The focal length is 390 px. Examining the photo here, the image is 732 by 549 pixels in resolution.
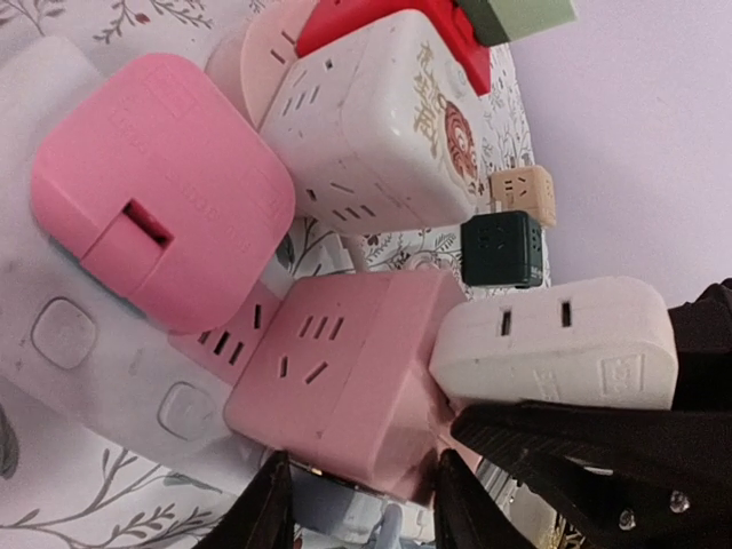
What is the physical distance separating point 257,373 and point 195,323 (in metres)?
0.031

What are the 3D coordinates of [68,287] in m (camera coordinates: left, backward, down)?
(0.083, -0.088, 0.005)

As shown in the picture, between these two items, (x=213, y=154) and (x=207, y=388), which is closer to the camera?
(x=213, y=154)

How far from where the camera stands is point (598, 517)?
8.2 centimetres

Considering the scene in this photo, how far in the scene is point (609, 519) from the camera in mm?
80

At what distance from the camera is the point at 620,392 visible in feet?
0.215

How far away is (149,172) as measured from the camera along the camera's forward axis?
8.0 centimetres

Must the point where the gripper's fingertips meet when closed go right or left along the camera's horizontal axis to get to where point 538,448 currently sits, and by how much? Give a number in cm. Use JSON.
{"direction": "right", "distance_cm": 3.9}

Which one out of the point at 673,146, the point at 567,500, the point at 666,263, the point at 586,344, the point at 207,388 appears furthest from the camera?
the point at 666,263

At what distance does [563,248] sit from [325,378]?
2.044 feet

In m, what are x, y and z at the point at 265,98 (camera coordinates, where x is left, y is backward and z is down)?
(0.034, -0.124, -0.059)

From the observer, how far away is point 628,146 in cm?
50.0

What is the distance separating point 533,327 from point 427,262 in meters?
0.198

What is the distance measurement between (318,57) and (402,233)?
5.55 inches

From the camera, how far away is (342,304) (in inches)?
4.46

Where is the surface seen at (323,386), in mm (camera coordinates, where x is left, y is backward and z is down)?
(10, -97, 30)

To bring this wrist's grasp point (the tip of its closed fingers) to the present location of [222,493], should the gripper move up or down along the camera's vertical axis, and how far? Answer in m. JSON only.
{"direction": "down", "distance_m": 0.039}

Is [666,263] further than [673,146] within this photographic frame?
Yes

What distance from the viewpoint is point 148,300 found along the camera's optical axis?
0.084 m

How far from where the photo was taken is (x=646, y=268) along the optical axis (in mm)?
528

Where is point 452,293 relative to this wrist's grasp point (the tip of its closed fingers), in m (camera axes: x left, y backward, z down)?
(-0.023, -0.006, -0.046)

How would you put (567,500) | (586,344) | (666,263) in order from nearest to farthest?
(586,344)
(567,500)
(666,263)

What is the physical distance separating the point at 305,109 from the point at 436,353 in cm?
7.8

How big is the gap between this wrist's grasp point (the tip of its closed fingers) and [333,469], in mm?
15

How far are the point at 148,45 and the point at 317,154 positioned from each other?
9.0 cm

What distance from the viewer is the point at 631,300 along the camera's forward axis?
0.203ft
